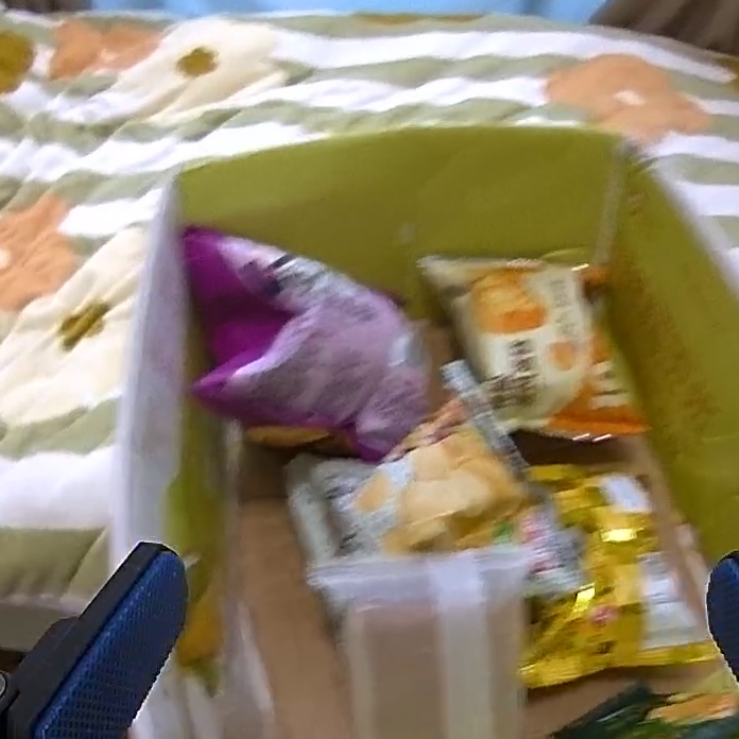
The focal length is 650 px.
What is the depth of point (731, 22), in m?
1.16
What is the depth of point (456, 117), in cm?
84.9
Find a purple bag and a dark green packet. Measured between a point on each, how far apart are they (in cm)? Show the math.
Purple bag: at (311, 350), depth: about 24.5 cm
Dark green packet: at (641, 729), depth: about 20.6 cm
Difference across the image: about 18.6 cm
Depth difference = 24.5 - 20.6 = 3.9 cm
Straight-line distance = sqrt(difference across the image^2 + depth difference^2) = sqrt(18.6^2 + 3.9^2) = 19.0 cm
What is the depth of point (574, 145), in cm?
32.0
